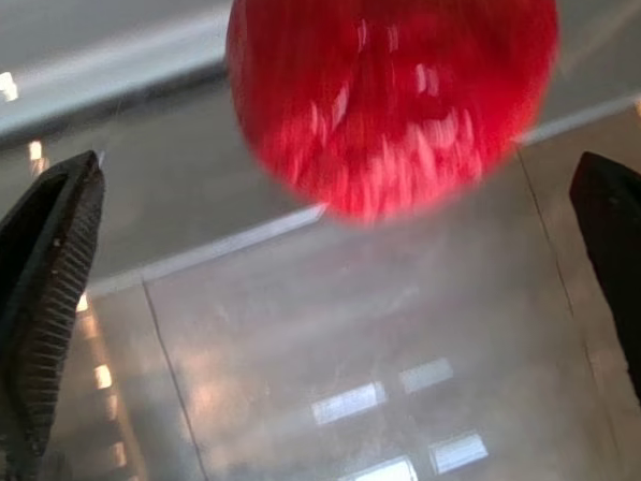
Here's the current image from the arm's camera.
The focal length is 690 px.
Let me know the depth of the spot at pixel x=363, y=315. (Unit: mm)
Answer:
About 287 millimeters
Tell me how far into the scene the spot at pixel x=370, y=270 sits, measured from the camera. (Unit: mm)
Answer:
About 285 millimeters
Give me the range from the camera to the spot at pixel x=393, y=297. (Unit: mm)
Answer:
About 288 millimeters
Estimate how far from the lens the spot at pixel x=208, y=218 is. (Unit: mm)
Answer:
About 271 millimeters
What's the camera's distance to the spot at pixel x=261, y=377 in mm?
Answer:
About 294 millimeters
Can you estimate how far the spot at pixel x=363, y=315 is from the spot at pixel x=365, y=359 in mm?
Answer:
About 19 millimeters
What distance is the spot at pixel x=365, y=359 from the camera at in mm?
Answer:
About 292 millimeters
